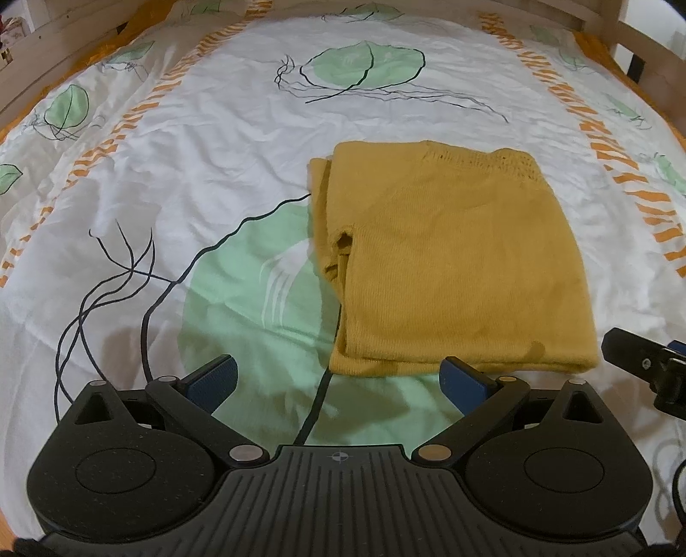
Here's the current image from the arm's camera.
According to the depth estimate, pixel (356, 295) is 17.9cm from the camera.
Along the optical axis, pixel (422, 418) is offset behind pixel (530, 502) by 12.7cm.
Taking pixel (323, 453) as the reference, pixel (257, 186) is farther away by 21.9cm.
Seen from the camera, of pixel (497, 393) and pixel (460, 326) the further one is pixel (460, 326).
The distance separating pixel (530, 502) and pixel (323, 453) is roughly 4.4cm.
